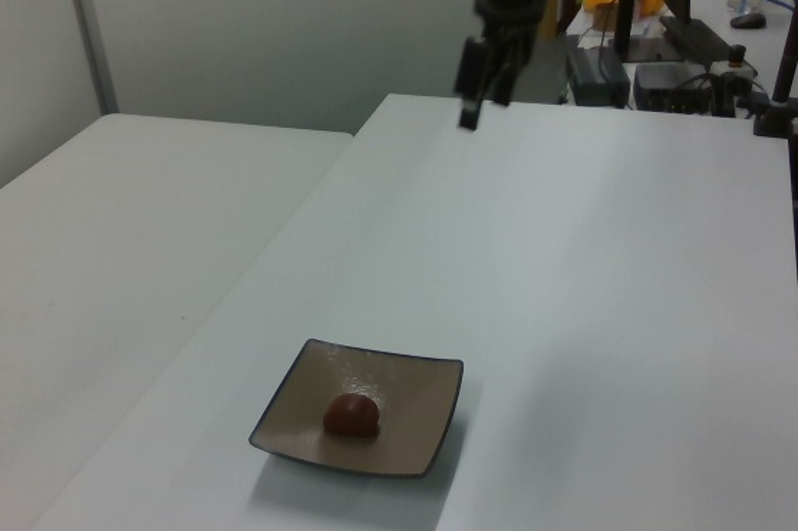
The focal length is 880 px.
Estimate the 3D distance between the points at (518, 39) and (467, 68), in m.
0.08
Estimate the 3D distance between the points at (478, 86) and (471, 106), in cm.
3.4
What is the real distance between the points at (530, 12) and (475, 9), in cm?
6.0
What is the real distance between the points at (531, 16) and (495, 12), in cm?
3.7
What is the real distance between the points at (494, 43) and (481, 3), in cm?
4.3
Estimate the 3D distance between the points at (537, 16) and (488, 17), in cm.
5.0
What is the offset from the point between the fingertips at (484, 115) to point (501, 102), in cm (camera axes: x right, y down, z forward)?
2.5, -2.2, 2.8
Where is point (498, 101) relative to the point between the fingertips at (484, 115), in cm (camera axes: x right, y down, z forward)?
2.2, -2.4, 2.9
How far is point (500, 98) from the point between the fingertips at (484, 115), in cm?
4.4
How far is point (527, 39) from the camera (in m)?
1.00
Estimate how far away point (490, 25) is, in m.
0.91
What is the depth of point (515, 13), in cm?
89.9
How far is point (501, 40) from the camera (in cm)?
92.2
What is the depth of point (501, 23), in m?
0.91
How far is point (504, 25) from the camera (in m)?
0.91
